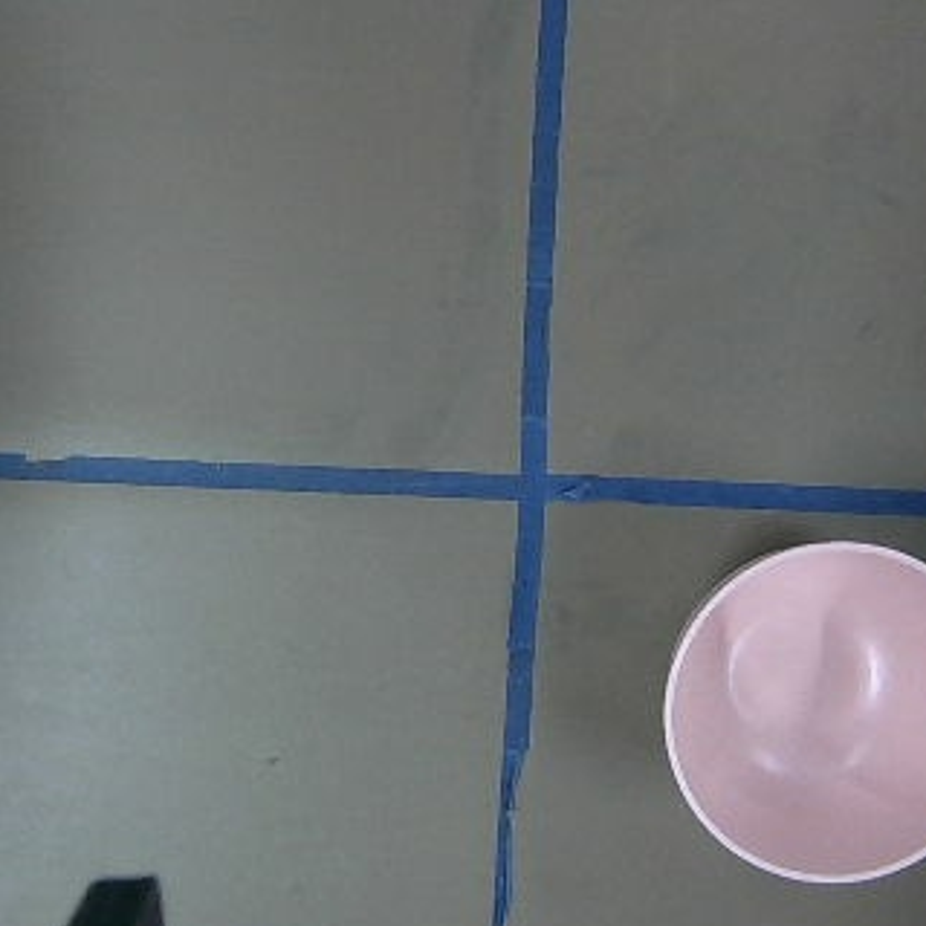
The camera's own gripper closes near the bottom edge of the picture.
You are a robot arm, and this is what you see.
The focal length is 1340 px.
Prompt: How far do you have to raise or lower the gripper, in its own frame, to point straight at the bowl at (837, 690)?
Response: 8.2 centimeters down

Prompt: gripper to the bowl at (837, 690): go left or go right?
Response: right

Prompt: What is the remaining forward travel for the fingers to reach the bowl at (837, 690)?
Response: 34.5 centimeters

